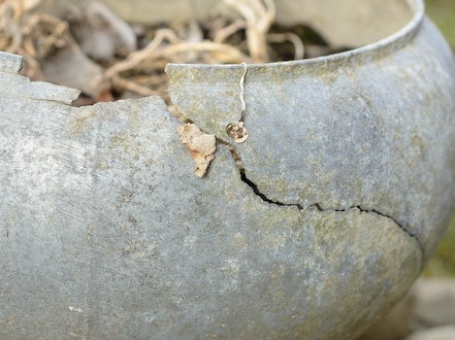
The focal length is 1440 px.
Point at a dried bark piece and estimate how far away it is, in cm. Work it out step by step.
Location: (198, 146)
Endpoints: (188, 124), (207, 169)
Size in the image = sqrt((207 - 188)^2 + (169 - 124)^2) = 49 px
Real size: about 3.2 cm
Depth = focal length * real size / size in the image = 1440 * 3.2 / 49 = 94.0 cm
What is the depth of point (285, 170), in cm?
94.4
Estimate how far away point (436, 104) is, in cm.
103.5
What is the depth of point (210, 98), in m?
0.939
